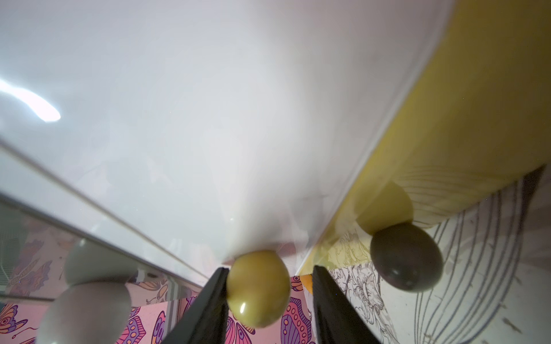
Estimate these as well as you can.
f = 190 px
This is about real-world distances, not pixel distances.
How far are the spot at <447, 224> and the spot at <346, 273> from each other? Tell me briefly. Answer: roughly 16.5 centimeters
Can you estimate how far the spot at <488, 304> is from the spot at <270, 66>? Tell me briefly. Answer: Looks like 14.3 centimeters.
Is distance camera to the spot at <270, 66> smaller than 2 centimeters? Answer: Nope.
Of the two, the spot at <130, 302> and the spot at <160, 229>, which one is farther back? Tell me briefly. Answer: The spot at <130, 302> is the farther one.
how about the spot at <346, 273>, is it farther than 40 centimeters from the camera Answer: Nope.
